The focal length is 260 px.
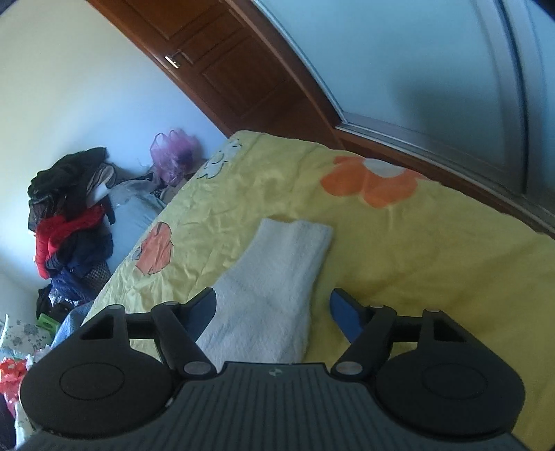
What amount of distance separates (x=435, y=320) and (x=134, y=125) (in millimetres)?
2134

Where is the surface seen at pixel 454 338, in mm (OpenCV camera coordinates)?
(59, 35, 65)

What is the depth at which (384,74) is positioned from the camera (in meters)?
0.612

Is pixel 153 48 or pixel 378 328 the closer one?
pixel 378 328

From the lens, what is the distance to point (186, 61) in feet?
5.152

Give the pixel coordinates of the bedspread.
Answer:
(416, 250)

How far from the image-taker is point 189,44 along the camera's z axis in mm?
1515

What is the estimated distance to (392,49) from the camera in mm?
507

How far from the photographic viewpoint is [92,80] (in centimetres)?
135.3

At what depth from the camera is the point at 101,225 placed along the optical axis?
1407 mm

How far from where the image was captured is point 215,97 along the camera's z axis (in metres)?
1.786

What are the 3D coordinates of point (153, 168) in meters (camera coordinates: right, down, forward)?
(-0.876, -0.450, 1.683)

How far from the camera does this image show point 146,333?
0.265ft

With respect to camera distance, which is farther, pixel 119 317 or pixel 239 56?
pixel 239 56

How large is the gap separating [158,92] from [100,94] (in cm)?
47.9

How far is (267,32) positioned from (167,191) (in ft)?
4.017

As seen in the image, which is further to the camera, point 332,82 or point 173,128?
point 173,128

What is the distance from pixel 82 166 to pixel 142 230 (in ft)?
2.533
